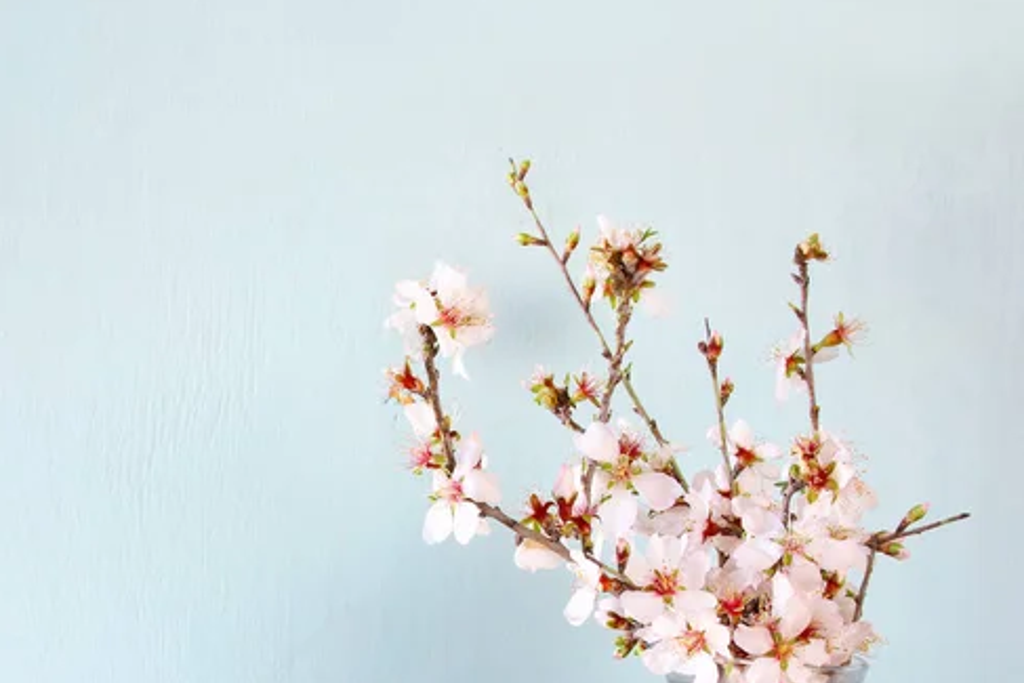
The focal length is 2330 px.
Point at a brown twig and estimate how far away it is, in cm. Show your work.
Location: (596, 326)
Opposite edges: (512, 162), (684, 486)
Size in pixels = √((684 − 512)² + (486 − 162)²) = 367 px
Actual size ≈ 14.8 cm
Depth = focal length × actual size / size in pixels = 2330 × 14.8 / 367 = 94.0 cm
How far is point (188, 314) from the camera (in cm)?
109.6
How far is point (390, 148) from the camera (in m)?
1.100
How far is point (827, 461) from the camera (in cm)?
91.0
